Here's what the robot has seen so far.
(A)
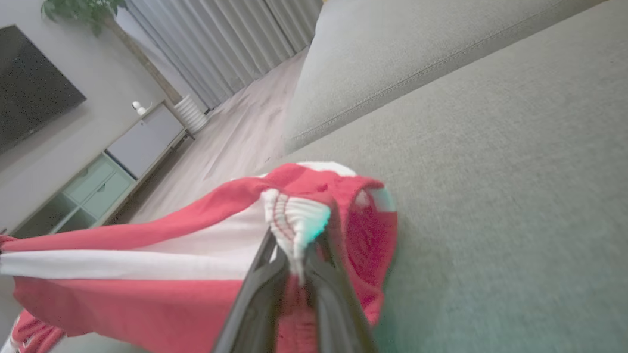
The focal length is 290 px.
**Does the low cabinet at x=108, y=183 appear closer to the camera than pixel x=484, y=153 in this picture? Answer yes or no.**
No

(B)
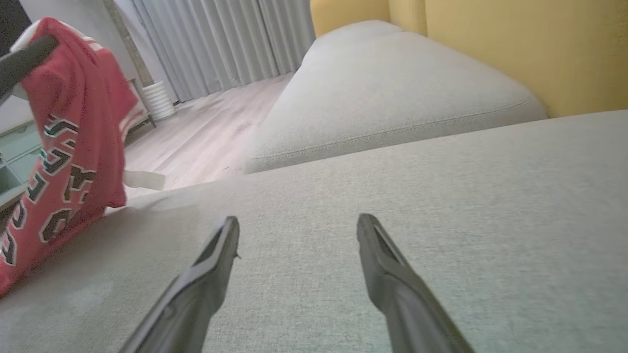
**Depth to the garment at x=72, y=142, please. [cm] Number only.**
28

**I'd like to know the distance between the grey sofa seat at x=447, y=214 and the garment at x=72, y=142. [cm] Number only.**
36

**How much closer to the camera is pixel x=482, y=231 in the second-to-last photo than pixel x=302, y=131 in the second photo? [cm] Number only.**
42

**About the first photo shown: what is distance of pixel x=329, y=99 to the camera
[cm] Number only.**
57

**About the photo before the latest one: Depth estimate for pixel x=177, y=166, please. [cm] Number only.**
258

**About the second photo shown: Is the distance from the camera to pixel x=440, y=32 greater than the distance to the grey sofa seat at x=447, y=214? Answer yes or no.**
Yes

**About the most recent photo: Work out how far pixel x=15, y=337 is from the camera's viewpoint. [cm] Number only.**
21

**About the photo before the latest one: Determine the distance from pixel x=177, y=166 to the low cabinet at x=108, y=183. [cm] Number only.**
62

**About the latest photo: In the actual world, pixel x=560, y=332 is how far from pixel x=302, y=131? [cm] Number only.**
49

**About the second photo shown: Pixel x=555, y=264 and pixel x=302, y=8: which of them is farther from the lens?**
pixel x=302, y=8

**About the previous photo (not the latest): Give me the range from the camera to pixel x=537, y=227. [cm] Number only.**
15

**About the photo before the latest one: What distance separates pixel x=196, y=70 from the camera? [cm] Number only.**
379

